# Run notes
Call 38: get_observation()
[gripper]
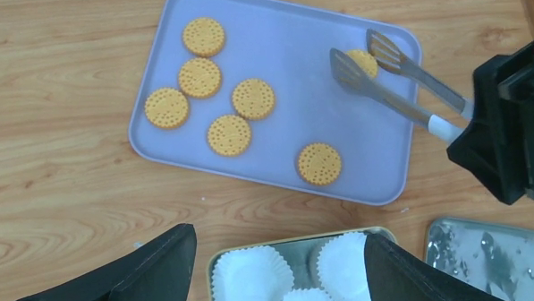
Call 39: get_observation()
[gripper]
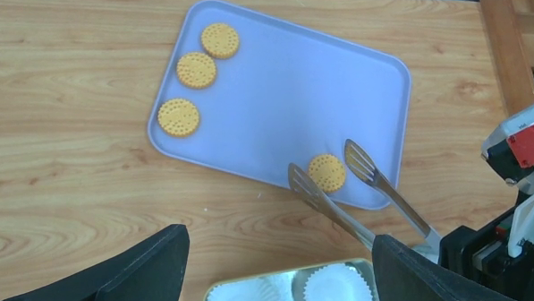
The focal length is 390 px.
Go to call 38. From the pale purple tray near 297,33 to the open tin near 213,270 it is 29 cm.
